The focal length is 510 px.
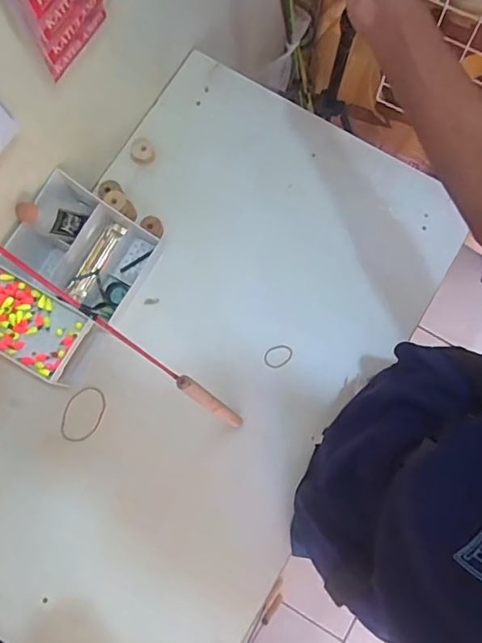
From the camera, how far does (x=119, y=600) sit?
25.45 inches

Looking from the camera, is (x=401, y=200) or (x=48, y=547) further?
(x=401, y=200)

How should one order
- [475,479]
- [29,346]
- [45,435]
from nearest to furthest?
1. [475,479]
2. [29,346]
3. [45,435]

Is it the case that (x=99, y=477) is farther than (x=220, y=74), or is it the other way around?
(x=220, y=74)

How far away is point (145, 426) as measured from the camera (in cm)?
69.8

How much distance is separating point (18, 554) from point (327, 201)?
63.1 centimetres

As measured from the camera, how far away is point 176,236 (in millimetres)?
731

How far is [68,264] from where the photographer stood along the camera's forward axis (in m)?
0.718

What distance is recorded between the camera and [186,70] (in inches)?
29.65

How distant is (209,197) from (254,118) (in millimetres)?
138

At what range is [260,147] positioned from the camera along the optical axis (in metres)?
0.758

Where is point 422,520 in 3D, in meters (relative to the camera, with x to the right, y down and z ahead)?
(0.131, 0.143, 0.370)

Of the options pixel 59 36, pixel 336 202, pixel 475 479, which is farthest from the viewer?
pixel 336 202

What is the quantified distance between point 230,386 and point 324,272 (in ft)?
0.707

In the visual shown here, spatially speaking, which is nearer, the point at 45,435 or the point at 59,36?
the point at 59,36

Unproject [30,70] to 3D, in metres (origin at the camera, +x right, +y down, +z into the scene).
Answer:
(-0.211, -0.252, 0.515)

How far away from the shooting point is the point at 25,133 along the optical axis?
56.2 centimetres

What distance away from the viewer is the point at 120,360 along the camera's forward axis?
692 millimetres

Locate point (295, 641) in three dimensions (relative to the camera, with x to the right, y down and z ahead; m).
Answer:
(0.162, 0.947, 1.521)

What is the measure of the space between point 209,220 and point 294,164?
149 mm

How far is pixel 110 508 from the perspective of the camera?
26.57 inches

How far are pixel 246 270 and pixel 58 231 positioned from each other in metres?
0.260

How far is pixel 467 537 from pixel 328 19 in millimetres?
993
